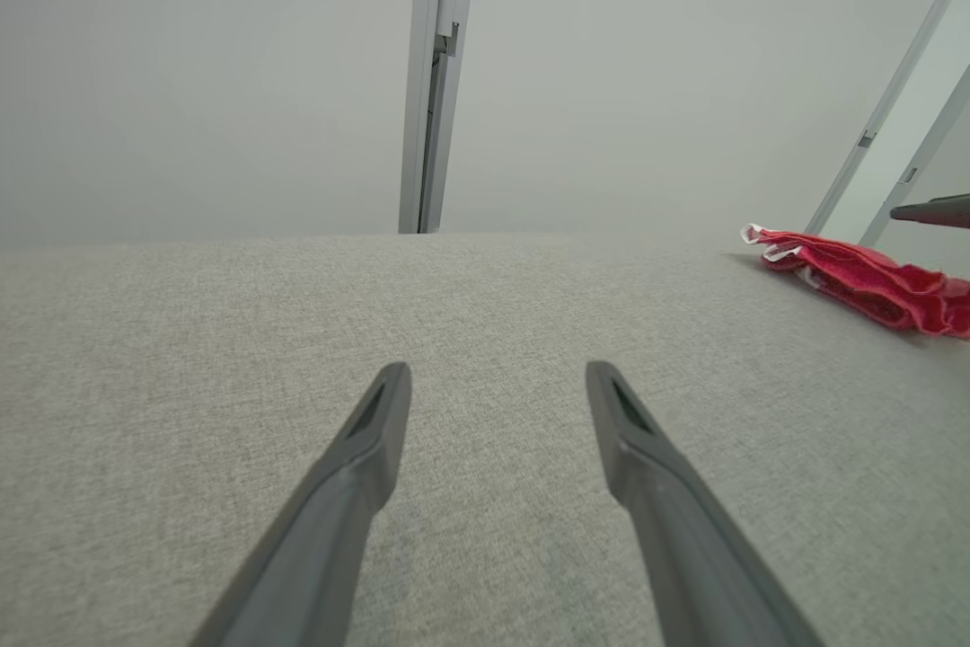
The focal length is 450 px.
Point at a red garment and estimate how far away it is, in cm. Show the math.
Position in the image: (910, 297)
Endpoints: (853, 307), (871, 249)
Span in pixels = √((871 − 853)² + (307 − 249)²) = 61 px
True span ≈ 4.7 cm
Distance from the camera = focal length × true span / span in pixels = 450 × 4.7 / 61 = 34.7 cm
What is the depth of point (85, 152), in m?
0.420
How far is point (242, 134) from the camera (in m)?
0.475
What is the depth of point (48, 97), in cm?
38.4
